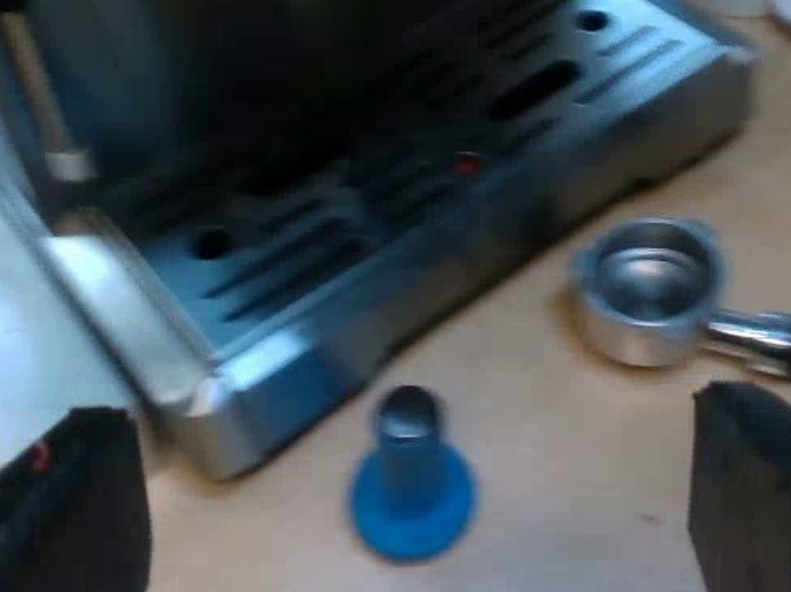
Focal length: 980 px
<question>Suppose a light puff of air blows the steam wand slightly toward the camera's left. Do the steam wand and the blue tamper end up closer together or further apart?</question>
<answer>further apart</answer>
<question>In standard image pixel coordinates, would the check x(the steam wand) > x(the blue tamper) pass?</question>
<answer>no</answer>
<question>If a printed copy of the photo were rotated by 180 degrees twice, where would the metal holder located at x=651, y=292 be, right or left?</question>
<answer>right</answer>
